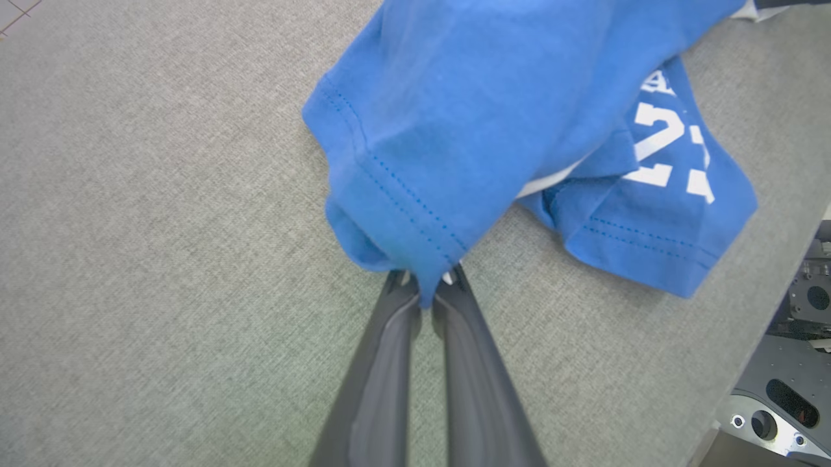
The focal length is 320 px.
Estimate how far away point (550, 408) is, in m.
0.121
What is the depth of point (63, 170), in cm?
14.4
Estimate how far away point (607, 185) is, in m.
0.114
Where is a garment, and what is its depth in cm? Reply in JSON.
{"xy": [650, 222], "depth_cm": 11.2}
